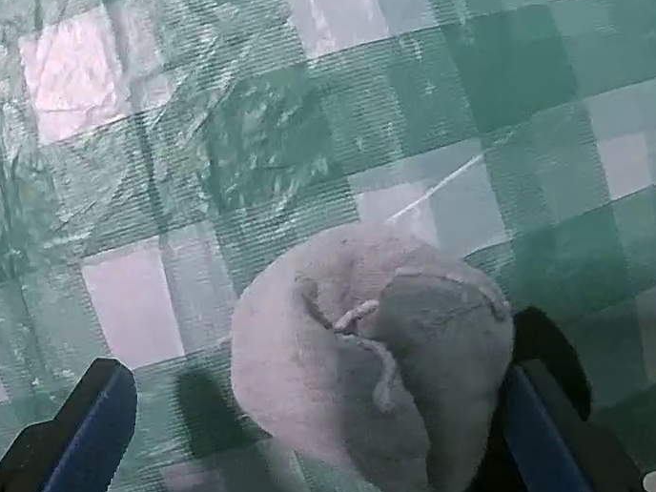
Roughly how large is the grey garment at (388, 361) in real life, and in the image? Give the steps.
Actual size ~ 5.6 cm
Edge pixels: (248, 287), (491, 416)
Size in pixels = sqrt((491 - 248)**2 + (416 - 287)**2) = 275 px
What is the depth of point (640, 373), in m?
0.149
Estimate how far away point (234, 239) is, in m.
0.139
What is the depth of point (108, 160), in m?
0.135
